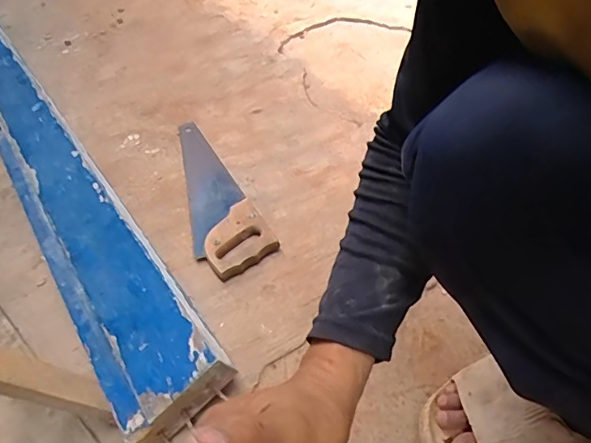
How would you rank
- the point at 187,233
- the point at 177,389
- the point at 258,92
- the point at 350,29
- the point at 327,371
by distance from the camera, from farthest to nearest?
the point at 350,29 > the point at 258,92 > the point at 187,233 > the point at 177,389 > the point at 327,371

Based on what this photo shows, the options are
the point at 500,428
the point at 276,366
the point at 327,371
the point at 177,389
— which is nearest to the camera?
the point at 327,371

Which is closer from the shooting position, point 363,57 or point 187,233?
point 187,233

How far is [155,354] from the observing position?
0.602 meters

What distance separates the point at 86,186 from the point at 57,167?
0.091m

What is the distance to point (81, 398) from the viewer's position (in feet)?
1.857

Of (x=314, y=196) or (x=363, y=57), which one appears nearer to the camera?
(x=314, y=196)

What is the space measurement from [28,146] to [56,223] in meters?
0.279

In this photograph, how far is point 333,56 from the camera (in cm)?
137.5

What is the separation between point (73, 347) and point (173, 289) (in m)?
0.189

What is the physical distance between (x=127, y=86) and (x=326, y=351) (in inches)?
47.07

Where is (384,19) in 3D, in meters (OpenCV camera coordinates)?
(0.276, -0.627, 1.494)

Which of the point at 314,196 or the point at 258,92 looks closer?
the point at 314,196

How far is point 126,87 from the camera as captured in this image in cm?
132.8

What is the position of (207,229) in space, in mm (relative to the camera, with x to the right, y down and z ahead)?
(-147, 14, 841)

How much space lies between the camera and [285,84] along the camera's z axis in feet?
4.180

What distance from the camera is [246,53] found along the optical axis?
1409mm

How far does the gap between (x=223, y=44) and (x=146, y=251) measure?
3.184 ft

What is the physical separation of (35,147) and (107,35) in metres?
0.839

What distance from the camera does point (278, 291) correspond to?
0.738 metres

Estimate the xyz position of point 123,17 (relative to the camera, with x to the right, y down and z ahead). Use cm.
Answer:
(-61.3, -73.3, 181.0)

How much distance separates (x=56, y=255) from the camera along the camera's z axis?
0.788 m

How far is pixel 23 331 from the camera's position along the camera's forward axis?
74.3 cm
